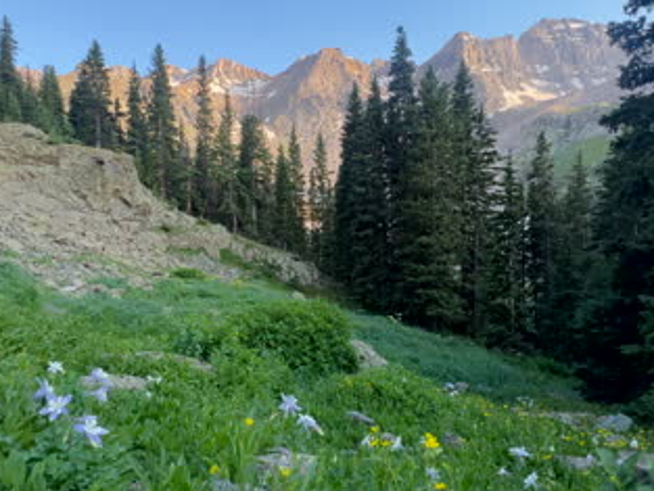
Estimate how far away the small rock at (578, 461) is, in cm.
459.0
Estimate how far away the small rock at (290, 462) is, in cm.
285.6
